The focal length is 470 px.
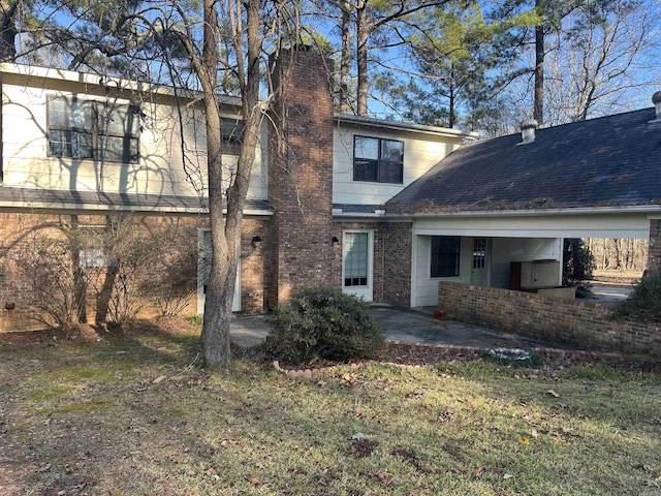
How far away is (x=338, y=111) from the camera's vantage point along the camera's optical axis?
55.0 feet

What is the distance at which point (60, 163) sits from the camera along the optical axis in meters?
9.87

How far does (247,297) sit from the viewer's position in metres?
11.6

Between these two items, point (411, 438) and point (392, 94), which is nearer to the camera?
point (411, 438)

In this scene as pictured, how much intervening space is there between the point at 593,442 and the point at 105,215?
9.31m

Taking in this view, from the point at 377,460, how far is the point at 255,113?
5.07 meters

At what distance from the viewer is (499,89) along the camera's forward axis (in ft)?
67.6

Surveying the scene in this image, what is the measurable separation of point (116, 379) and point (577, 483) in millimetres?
5490

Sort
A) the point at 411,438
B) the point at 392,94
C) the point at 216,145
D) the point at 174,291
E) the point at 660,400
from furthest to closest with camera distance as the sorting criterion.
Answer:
the point at 392,94
the point at 174,291
the point at 216,145
the point at 660,400
the point at 411,438

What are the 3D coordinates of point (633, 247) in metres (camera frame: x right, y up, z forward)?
(17.44, 0.03, 26.77)

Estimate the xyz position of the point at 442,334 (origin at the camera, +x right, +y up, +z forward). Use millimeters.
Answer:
(2365, -1820, 9820)

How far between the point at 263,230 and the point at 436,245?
204 inches

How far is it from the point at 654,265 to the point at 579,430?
182 inches

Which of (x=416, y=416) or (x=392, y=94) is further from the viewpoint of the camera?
(x=392, y=94)

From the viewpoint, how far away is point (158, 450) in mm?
4129

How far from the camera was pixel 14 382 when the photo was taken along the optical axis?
6.01 m

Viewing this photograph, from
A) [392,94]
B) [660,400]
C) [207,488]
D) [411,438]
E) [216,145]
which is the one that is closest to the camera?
[207,488]

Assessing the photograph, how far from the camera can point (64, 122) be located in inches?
390

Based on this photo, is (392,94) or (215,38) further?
(392,94)

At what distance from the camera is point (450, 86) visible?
21.6 meters

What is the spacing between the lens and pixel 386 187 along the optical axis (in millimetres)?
14289

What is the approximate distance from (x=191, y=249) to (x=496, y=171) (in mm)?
8159

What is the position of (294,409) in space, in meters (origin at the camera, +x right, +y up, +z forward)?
(-0.39, -1.79, 5.15)
